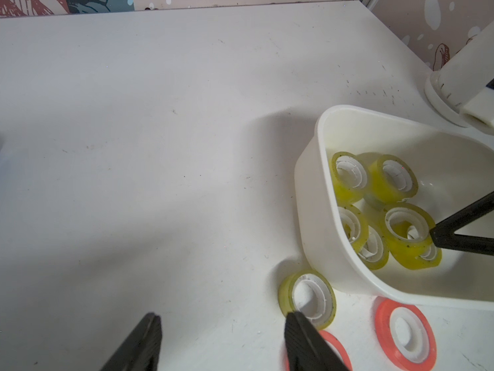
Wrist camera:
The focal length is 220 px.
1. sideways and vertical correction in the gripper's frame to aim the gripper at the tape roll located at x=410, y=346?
right 0.165m and down 0.114m
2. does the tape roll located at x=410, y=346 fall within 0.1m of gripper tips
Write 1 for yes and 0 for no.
0
